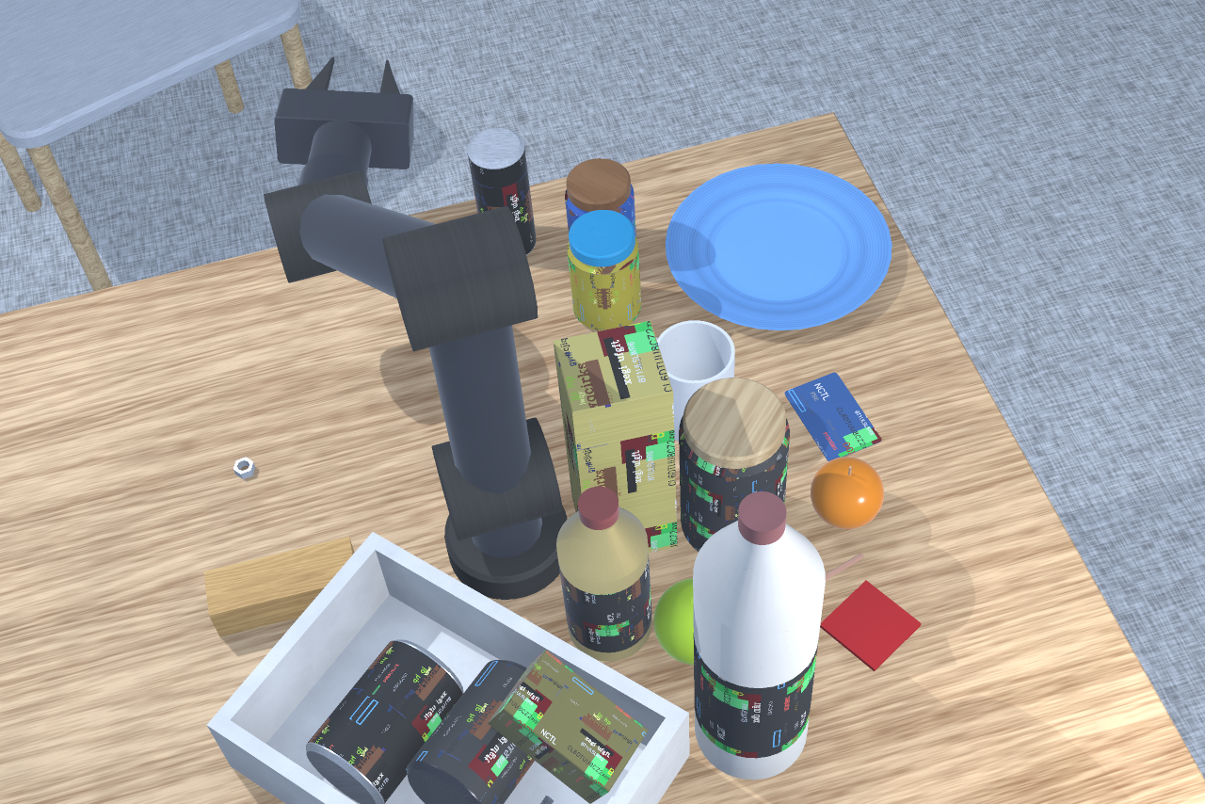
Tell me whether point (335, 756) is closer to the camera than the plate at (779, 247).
yes

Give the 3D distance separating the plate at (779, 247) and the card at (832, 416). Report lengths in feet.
0.7ft

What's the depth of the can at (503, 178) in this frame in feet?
4.8ft

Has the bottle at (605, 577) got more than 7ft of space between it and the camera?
no

